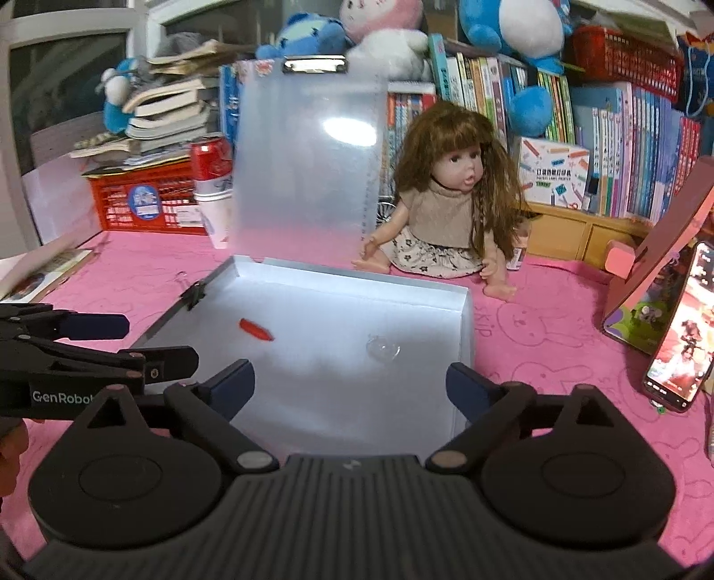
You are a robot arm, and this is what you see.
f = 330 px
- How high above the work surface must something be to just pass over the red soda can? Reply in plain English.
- The top of the red soda can is 178 millimeters above the work surface.
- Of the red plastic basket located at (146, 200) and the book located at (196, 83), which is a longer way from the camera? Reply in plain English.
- Given the red plastic basket located at (146, 200) and the book located at (196, 83), the farther one from the lens is the red plastic basket.
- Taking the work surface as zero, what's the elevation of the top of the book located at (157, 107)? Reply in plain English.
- Measured up from the work surface, the highest point of the book located at (157, 107) is at 257 millimeters.
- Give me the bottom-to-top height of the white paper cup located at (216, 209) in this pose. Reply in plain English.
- The white paper cup located at (216, 209) rises 90 millimeters from the work surface.
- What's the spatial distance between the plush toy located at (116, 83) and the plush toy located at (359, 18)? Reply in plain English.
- The estimated distance from the plush toy located at (359, 18) to the plush toy located at (116, 83) is 494 millimeters.
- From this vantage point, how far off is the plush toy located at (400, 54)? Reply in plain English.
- The depth of the plush toy located at (400, 54) is 428 millimeters.
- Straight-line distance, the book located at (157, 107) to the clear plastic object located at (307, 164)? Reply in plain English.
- The 3D distance between the book located at (157, 107) and the clear plastic object located at (307, 164) comes to 309 millimeters.
